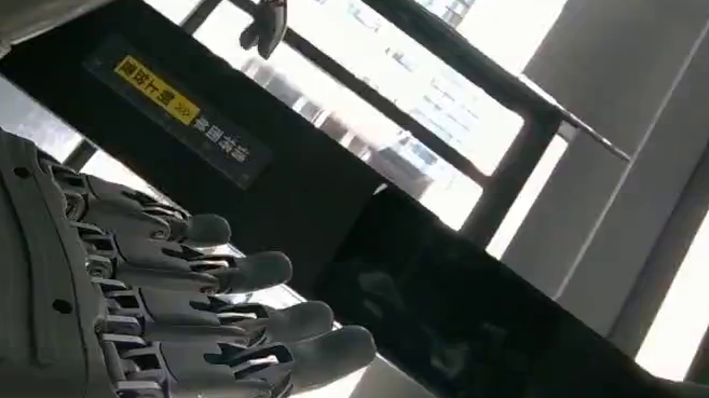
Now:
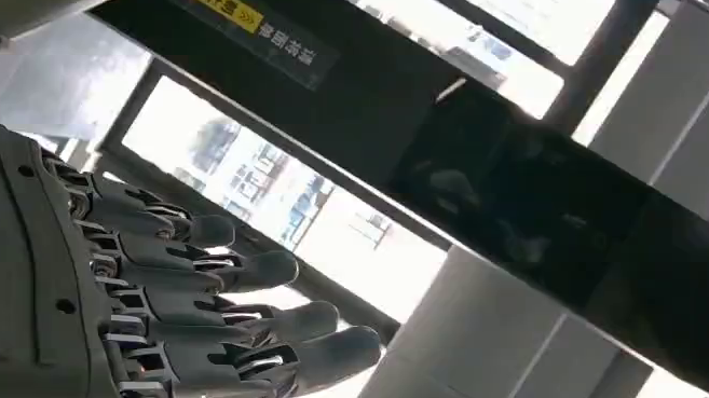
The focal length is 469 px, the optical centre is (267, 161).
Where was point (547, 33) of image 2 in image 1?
[468, 144]
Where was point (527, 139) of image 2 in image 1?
[447, 247]
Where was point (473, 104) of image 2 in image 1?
[397, 210]
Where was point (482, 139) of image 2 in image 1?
[405, 248]
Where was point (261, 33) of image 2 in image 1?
[196, 126]
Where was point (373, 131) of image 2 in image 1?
[300, 232]
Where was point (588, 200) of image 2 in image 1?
[503, 315]
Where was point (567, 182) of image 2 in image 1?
[483, 296]
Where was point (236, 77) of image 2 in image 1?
[166, 165]
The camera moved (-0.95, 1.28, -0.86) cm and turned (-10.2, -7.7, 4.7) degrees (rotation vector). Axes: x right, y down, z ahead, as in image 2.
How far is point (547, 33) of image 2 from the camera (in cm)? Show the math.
Match in image 1: (468, 144)
Lens distortion: small
Without the rotation = (468, 144) rotated by (10.2, 7.7, -4.7) degrees = (549, 33)
Parallax in x = 549 − 547 = 2 px, too small to triangulate
Estimated depth ≈ 249.4 cm
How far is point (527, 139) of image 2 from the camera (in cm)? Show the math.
Match in image 1: (447, 247)
Lens distortion: small
Without the rotation = (447, 247) rotated by (10.2, 7.7, -4.7) degrees = (524, 147)
Parallax in y = 147 − 139 = 8 px, too small to triangulate
Estimated depth ≈ 48.1 cm
